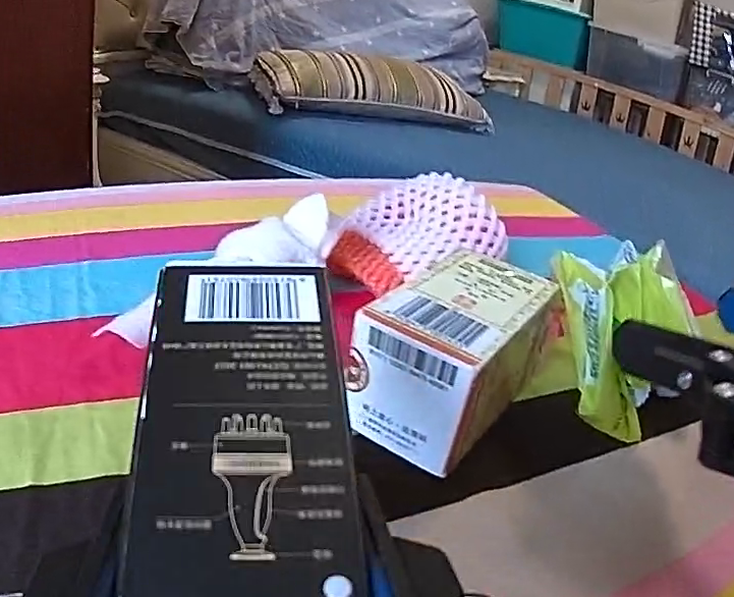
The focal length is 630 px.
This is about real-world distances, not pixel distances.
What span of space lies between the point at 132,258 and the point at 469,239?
19.0 centimetres

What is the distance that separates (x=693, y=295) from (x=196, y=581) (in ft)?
1.541

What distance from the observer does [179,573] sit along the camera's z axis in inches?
3.14

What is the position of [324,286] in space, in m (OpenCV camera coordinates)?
(-0.009, -0.002, 0.130)

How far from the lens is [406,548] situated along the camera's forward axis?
0.305ft

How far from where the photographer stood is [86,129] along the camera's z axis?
688 millimetres

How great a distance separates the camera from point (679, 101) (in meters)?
2.876

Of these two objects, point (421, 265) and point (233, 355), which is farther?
point (421, 265)

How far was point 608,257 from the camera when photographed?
1.582 feet

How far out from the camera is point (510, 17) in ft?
10.818

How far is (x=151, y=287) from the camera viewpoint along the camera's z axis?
316 mm

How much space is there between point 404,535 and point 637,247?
0.879 metres

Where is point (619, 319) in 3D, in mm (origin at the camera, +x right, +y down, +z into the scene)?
(96, 6, 225)

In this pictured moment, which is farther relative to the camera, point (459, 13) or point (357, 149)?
point (459, 13)

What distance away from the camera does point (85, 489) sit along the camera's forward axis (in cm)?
18.8

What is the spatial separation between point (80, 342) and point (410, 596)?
22.6cm

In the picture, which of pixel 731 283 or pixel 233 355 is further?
pixel 731 283
